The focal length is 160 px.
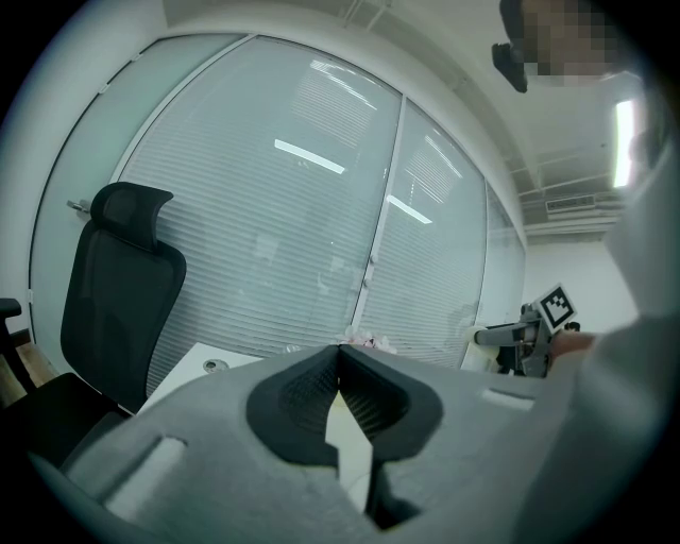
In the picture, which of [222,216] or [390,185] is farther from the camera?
[390,185]

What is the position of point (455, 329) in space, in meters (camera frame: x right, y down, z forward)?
(0.764, 0.400, 0.905)

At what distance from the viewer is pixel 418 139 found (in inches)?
29.82

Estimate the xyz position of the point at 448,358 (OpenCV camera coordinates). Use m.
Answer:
(0.744, 0.610, 0.901)

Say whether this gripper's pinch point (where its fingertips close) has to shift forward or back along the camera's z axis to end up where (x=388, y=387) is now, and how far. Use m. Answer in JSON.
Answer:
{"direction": "back", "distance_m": 0.055}

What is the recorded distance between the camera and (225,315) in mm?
445

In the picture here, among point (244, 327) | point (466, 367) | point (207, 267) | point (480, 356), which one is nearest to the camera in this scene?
point (207, 267)

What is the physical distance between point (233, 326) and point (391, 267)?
64.5cm

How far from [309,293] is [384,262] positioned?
329mm

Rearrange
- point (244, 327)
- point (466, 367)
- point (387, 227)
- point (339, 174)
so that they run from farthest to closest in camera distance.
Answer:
1. point (466, 367)
2. point (387, 227)
3. point (339, 174)
4. point (244, 327)

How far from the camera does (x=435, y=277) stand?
79.3 centimetres

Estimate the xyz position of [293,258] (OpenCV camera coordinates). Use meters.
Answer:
(-0.159, -0.039, 0.526)

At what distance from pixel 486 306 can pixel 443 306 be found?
726mm

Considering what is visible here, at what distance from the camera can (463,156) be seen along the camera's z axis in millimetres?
983

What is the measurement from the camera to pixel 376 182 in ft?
2.099

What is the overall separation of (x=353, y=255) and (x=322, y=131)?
54.1 cm

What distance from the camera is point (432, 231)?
2.563 feet

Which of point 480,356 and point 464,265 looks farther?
point 480,356

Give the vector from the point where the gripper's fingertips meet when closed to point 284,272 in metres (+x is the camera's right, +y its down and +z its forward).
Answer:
(-0.197, -0.046, 0.406)

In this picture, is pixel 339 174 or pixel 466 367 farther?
pixel 466 367

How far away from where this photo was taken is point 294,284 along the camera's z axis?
529mm

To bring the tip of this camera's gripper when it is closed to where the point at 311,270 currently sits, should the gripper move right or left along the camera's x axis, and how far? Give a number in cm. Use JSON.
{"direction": "left", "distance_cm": 10.9}

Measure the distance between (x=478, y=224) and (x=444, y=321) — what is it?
0.840 m

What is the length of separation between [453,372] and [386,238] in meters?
0.651

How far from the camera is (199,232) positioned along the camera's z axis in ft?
1.333

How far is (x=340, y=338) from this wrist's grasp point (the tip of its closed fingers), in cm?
29.7

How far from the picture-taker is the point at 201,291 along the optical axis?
41.4cm
